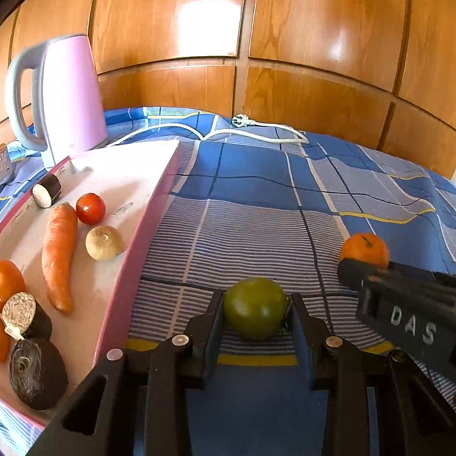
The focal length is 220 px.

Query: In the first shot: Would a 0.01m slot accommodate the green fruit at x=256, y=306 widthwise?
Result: No.
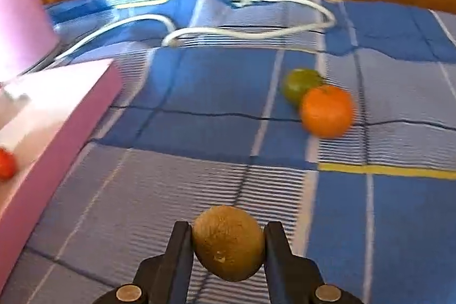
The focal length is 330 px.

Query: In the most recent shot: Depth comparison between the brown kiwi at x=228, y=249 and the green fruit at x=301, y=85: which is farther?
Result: The green fruit.
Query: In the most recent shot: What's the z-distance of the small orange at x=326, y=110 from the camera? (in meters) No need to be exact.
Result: 0.21m.
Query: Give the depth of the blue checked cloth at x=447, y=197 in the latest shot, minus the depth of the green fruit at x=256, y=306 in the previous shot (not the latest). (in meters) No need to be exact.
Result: 0.07m.
